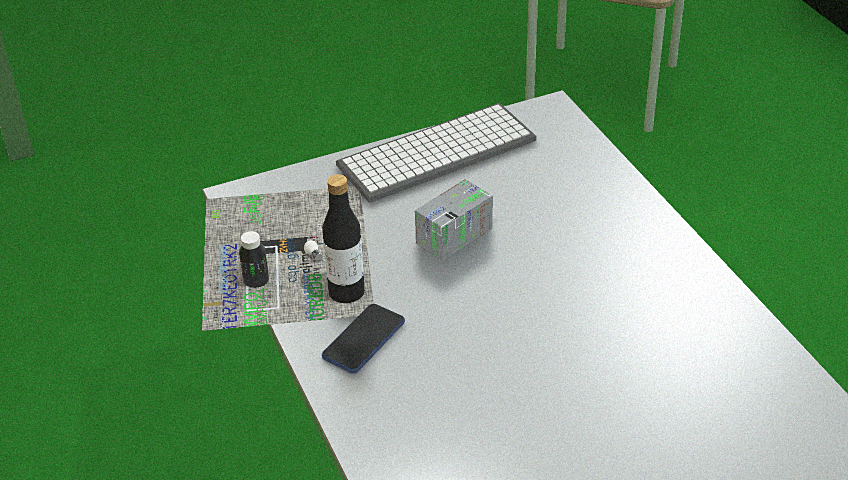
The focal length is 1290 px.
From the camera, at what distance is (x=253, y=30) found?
4.485 meters

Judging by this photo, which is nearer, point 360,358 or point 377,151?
point 360,358

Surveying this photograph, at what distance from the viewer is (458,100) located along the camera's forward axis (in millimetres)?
4128

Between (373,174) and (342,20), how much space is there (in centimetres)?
228.4

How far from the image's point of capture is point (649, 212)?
7.433 ft

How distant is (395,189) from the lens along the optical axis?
91.25 inches

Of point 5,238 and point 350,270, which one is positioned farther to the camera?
point 5,238

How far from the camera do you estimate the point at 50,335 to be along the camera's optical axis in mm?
3354

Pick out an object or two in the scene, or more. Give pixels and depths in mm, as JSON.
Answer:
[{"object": "phone", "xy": [363, 338], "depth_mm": 2032}, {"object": "keyboard", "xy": [434, 151], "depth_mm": 2389}]

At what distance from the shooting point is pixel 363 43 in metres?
4.403

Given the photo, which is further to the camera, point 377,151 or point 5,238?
point 5,238

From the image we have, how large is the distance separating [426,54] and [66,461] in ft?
6.349

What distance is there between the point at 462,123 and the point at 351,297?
1.686 feet

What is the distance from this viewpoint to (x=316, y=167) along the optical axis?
2.389 metres

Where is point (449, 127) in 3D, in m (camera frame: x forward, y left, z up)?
(2.446, -0.048, 0.213)

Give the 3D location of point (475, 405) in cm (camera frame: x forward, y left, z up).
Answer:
(193.1, -7.7, -24.8)

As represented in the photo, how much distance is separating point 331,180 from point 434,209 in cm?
25.1

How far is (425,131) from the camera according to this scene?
2.438m
